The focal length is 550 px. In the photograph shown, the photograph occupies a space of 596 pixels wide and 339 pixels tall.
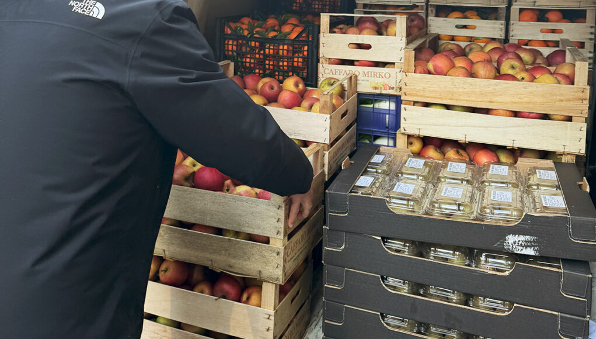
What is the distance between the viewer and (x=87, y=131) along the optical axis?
1.26 metres

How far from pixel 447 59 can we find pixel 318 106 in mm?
712

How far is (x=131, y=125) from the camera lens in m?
1.32

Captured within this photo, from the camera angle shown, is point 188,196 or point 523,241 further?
point 188,196

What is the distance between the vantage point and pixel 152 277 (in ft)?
7.81

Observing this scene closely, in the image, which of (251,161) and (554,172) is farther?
(554,172)

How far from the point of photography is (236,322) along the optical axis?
220cm

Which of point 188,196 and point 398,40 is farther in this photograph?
point 398,40

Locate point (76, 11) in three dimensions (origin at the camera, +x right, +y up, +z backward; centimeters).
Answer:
(-51, 36, -125)

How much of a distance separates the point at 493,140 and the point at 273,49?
1375 millimetres

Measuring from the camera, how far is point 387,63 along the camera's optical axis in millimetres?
2979

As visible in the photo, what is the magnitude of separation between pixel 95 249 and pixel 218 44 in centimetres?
224

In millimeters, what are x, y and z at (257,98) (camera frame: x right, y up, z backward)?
(-211, 366, -2814)

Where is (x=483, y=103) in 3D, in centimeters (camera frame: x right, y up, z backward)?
(84, 30, -248)

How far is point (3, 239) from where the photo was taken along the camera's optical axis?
1.25 m

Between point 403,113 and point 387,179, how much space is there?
572mm

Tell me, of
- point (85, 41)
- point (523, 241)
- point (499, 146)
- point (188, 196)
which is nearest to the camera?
point (85, 41)

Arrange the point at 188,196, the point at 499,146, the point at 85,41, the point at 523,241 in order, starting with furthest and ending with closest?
the point at 499,146 → the point at 188,196 → the point at 523,241 → the point at 85,41

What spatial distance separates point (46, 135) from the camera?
1.23 m

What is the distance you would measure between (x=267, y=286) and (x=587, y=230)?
114 centimetres

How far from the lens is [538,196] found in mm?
1969

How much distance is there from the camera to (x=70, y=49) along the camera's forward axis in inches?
48.6

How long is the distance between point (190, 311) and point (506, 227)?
4.24ft
